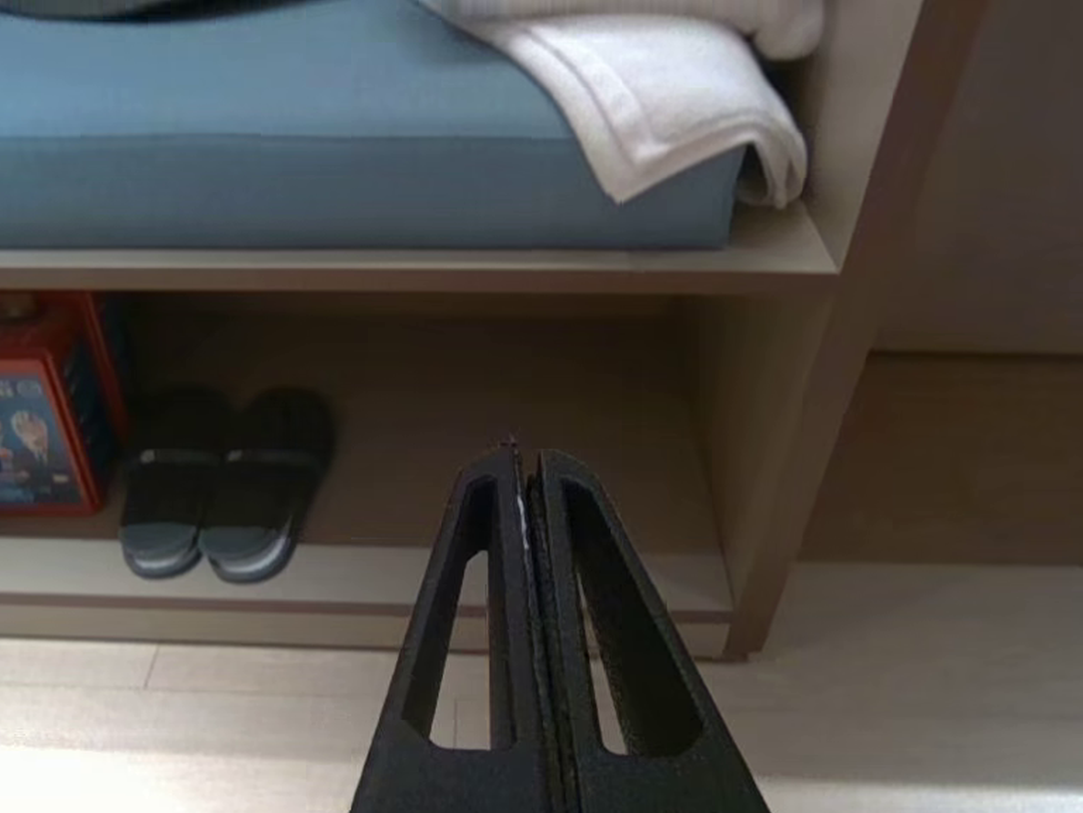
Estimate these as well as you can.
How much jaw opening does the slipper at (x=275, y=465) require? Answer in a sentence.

That'd be about 9.9 centimetres.

